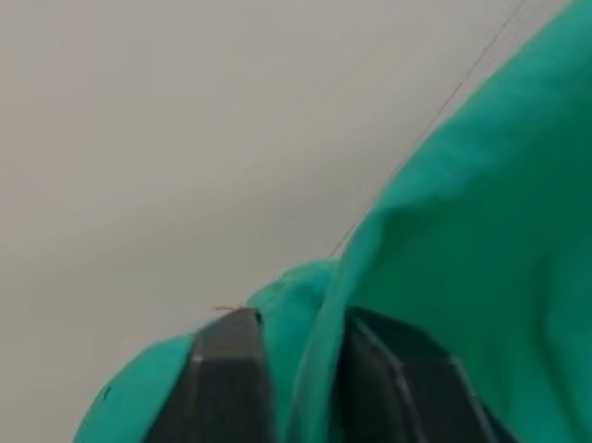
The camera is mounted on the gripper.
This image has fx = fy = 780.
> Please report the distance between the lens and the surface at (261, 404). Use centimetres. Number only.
7
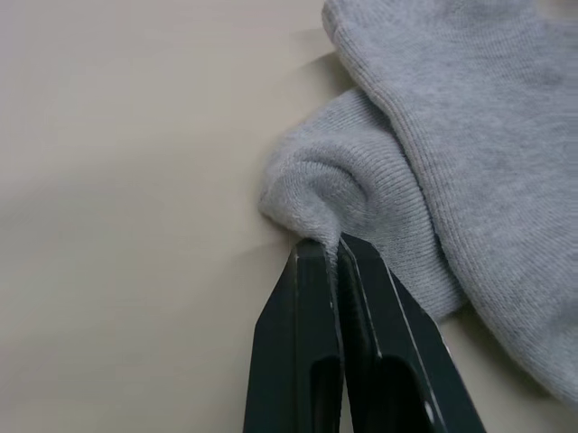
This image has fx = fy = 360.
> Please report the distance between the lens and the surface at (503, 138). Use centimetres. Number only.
11
